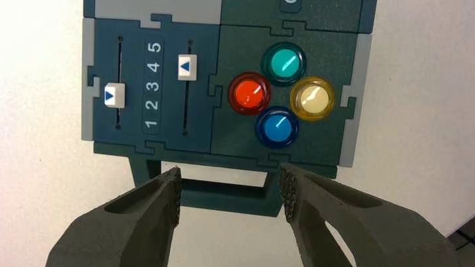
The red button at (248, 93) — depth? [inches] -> Roughly 8.2 in from the viewpoint.
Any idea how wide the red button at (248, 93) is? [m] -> Just about 0.031 m.
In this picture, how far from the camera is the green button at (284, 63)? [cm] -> 20.2 cm.
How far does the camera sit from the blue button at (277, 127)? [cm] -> 20.9 cm.
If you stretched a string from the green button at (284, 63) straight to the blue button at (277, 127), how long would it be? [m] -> I'd say 0.046 m.
